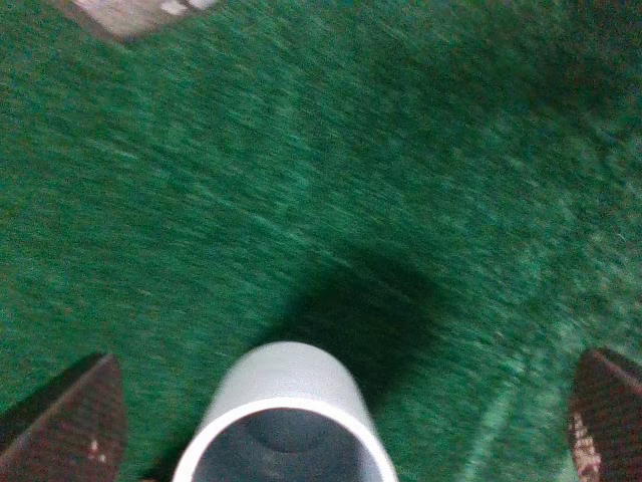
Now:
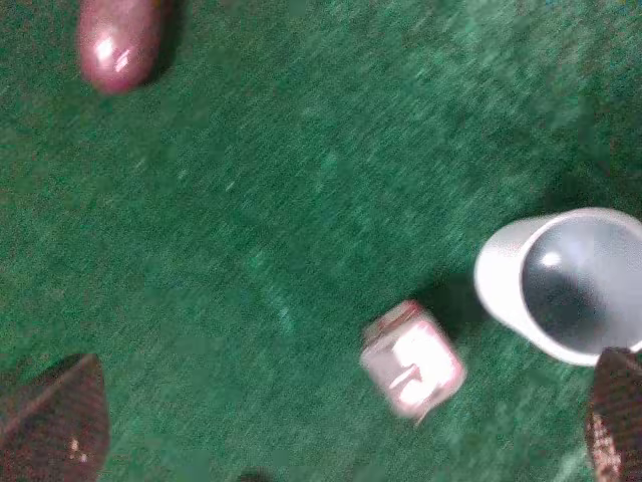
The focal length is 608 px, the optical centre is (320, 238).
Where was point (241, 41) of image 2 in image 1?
out of view
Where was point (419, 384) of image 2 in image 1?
out of view
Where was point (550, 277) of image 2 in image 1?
[307, 421]
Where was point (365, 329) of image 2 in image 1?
out of view
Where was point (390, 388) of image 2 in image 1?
out of view
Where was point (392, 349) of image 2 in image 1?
out of view
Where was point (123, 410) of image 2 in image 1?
out of view
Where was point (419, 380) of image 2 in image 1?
out of view
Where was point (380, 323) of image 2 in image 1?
out of view
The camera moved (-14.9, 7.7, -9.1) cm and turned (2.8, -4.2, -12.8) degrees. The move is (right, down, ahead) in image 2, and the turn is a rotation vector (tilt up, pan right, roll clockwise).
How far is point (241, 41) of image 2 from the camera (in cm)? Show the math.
Same point in image 1: out of view, so can't triangulate
Estimated depth ≈ 39.0 cm
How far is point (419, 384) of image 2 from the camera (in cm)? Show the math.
Same point in image 1: out of view, so can't triangulate
Estimated depth ≈ 31.5 cm
